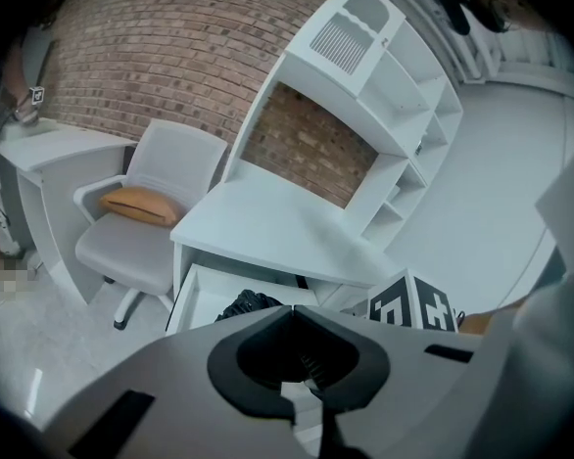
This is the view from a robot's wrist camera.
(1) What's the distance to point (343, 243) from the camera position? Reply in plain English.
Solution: Point (343, 243) sits about 562 millimetres away.
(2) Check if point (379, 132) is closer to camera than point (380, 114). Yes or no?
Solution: Yes.
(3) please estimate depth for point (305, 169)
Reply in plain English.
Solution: 841 millimetres from the camera.
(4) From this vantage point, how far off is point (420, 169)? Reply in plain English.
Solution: It's about 616 millimetres away.
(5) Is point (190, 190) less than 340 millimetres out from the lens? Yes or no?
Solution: No.
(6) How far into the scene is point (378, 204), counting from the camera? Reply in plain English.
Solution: Roughly 690 millimetres from the viewpoint.
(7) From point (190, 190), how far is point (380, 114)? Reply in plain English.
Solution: Around 1123 millimetres.
